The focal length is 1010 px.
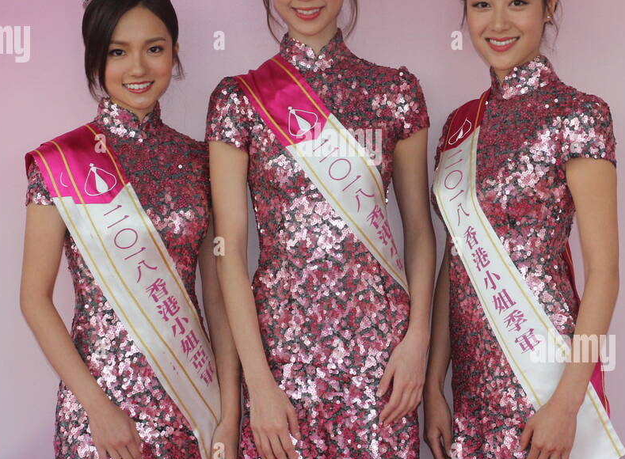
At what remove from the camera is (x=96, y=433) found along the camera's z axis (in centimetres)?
183

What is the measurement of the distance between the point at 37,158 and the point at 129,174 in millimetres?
174

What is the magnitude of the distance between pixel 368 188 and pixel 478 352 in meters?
0.36

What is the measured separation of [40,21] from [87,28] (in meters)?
0.49

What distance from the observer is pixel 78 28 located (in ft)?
7.83

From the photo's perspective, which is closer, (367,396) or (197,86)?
(367,396)

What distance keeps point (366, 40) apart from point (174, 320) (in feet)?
2.76

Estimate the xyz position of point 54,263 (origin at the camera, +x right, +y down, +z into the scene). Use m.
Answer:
(-0.48, 0.06, 1.91)

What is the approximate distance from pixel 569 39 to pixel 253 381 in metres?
1.15

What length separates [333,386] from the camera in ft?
5.91

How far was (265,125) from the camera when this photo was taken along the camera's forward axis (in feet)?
6.11

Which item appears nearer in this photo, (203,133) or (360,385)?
(360,385)

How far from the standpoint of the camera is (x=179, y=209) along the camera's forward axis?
1914 millimetres

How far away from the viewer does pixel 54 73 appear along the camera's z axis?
2.39m

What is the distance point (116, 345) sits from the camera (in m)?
1.89

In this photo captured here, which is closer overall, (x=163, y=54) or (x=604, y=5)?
(x=163, y=54)

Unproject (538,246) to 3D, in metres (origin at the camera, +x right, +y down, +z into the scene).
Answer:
(0.41, 0.03, 1.81)

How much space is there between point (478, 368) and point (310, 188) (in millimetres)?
450

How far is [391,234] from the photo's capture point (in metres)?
1.92

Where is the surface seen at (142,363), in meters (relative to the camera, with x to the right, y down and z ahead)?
(-0.31, 0.25, 1.89)

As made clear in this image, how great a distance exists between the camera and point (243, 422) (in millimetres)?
1880
